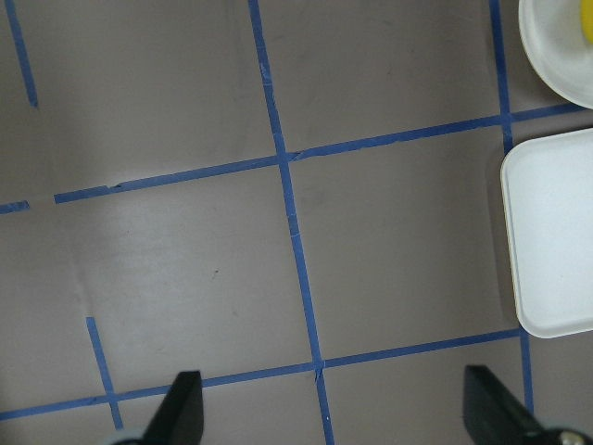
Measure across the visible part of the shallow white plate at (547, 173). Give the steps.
Real size ≈ 22.1 cm
Opposite edges: (547, 137), (547, 336)
Apparent size = 336 − 137 = 199 px
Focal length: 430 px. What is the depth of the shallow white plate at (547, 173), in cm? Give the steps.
Distance from the camera = focal length × real size ÷ apparent size = 430 × 22.1 ÷ 199 = 47.8 cm
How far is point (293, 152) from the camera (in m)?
0.455
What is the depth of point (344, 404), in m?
0.505
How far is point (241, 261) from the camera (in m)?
0.476
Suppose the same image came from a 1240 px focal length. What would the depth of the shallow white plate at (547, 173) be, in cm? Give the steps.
Distance from the camera = focal length × real size ÷ apparent size = 1240 × 22.1 ÷ 199 = 137.7 cm
